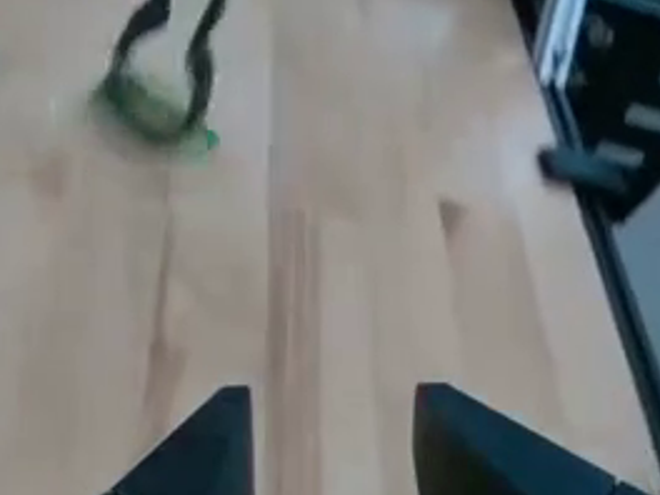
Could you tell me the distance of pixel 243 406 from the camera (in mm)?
97

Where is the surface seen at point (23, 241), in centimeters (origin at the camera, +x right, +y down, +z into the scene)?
(-12.5, -0.3, 32.0)

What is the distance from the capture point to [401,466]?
0.318 m

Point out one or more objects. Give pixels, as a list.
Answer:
- green band (158,108)

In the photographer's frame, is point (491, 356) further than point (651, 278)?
No

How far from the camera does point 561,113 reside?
0.535m

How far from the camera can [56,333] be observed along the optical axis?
299 millimetres

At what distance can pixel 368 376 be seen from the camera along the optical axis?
0.342 metres

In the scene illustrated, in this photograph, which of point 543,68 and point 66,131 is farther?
point 543,68

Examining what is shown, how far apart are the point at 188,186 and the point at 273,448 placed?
0.134 metres

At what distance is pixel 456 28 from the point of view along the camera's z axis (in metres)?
0.556

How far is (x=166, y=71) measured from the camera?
16.54 inches

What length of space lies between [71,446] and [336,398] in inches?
4.24

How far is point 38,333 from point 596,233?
1.011 feet

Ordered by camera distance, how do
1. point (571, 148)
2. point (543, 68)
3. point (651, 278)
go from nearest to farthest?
point (571, 148) < point (543, 68) < point (651, 278)

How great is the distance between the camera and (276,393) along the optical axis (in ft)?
1.047

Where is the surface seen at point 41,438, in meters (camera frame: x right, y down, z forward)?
(-0.100, 0.066, 0.271)

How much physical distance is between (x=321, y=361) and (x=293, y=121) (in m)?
0.149
